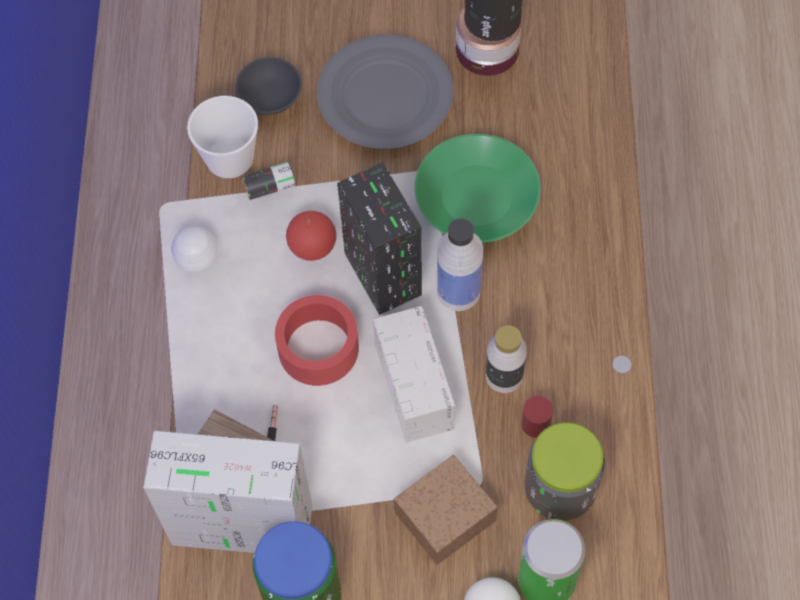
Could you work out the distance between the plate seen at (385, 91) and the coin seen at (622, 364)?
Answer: 0.49 m
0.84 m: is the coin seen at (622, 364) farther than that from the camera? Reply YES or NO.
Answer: YES
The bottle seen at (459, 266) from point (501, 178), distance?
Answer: 0.22 m
